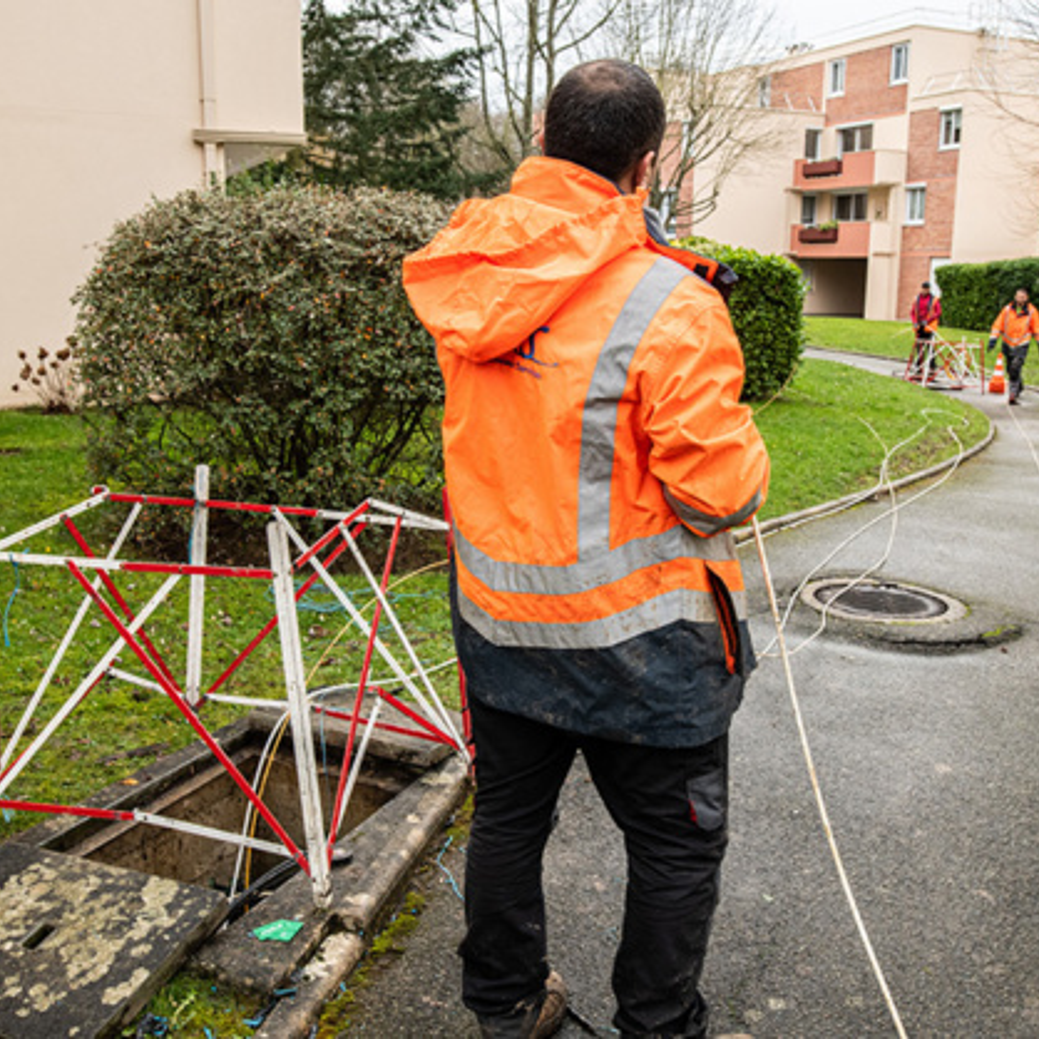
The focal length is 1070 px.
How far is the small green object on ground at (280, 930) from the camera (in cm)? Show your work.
Endpoints: (252, 931), (299, 931)
Physical size ≈ 13.4 cm
Size in the image = 299 − 252 = 47 px
Depth = focal length × physical size ÷ size in the image = 1070 × 13.4 ÷ 47 = 305.1 cm
